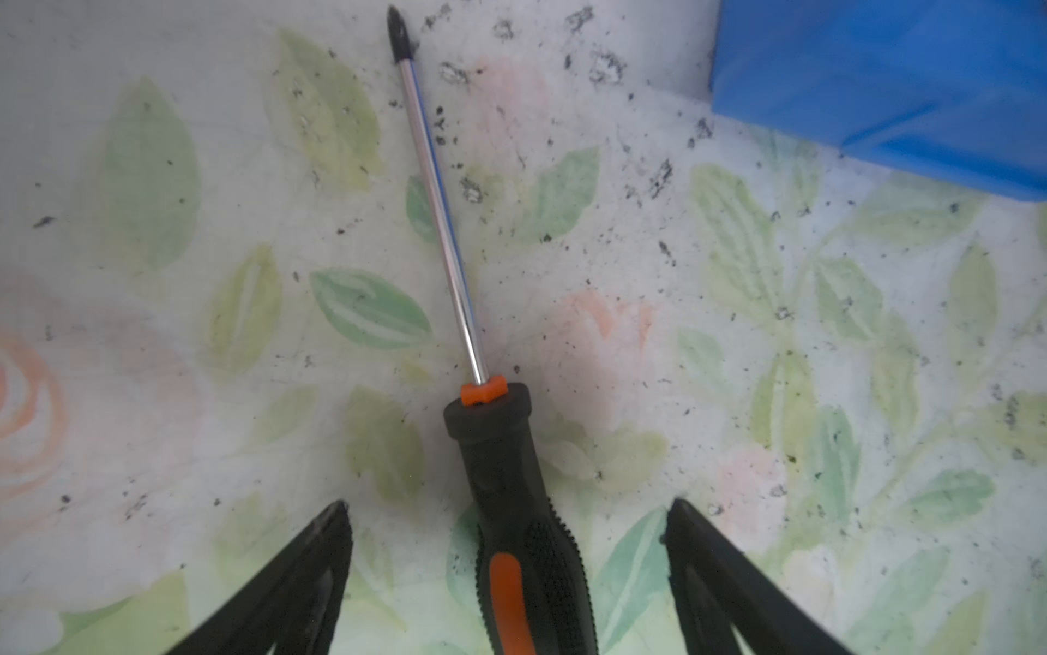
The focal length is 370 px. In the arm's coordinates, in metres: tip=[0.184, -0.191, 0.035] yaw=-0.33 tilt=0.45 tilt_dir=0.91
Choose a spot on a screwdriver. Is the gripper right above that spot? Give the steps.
Screwdriver: at (532, 590)
Where the gripper would land: (508, 525)
Offset right in the image ≈ 0.005 m
Offset up in the image ≈ -0.014 m
Image right, in the arm's axes = (cos(yaw), sin(yaw)) = (cos(-0.33), sin(-0.33)) = (0.946, -0.324)
Image up, in the arm's axes = (-sin(yaw), cos(yaw)) = (0.324, 0.946)
Move = offset right × image right + offset up × image up = 0.005 × (0.946, -0.324) + (-0.014) × (0.324, 0.946) = (0.000, -0.015) m
New position = tip + move = (0.184, -0.191) + (0.000, -0.015) = (0.184, -0.206) m
Distance to move = √(0.000² + (-0.015)²) = 0.015 m
Lined up (within 0.02 m)? 0.015 < 0.02, so yes
